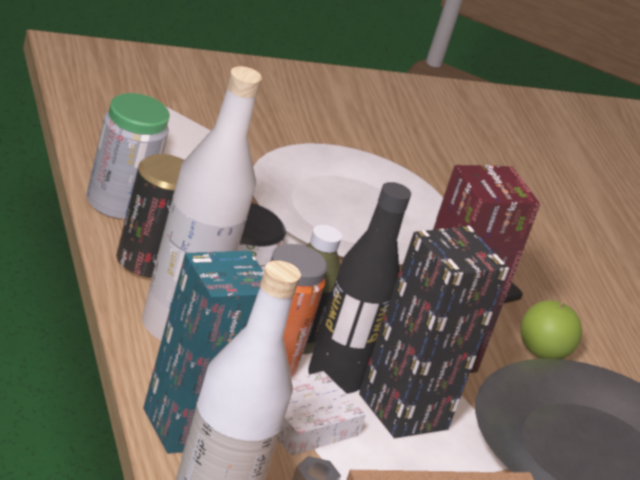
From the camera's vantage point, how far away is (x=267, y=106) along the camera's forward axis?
2589mm

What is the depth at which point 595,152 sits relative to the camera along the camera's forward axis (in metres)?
2.715

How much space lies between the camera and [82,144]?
239.9cm

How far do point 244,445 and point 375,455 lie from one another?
303 mm

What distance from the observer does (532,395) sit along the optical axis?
2.195 m

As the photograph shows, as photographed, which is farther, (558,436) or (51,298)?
(51,298)

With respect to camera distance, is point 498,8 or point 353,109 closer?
point 353,109

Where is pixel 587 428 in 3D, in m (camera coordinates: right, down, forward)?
(0.280, 0.197, 2.179)

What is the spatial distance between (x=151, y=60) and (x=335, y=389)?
0.691 metres

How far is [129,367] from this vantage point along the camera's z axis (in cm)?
206.9

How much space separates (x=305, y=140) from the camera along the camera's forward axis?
8.341ft

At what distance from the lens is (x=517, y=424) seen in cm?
214.9

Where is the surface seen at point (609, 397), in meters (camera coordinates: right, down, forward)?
(0.310, 0.169, 2.227)

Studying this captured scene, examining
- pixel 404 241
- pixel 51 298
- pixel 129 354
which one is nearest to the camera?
pixel 129 354

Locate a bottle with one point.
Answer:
[207,196]

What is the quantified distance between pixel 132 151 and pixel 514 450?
1.706ft

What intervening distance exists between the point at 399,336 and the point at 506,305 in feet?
1.042

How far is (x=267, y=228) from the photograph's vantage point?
2284mm

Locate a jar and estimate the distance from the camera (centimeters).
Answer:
[125,149], 223.3 centimeters
